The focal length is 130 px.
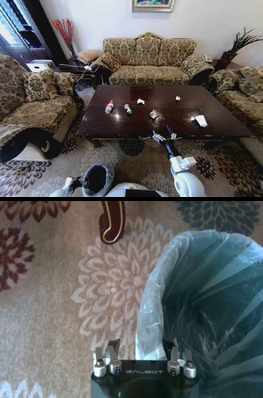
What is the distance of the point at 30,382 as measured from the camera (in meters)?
0.438
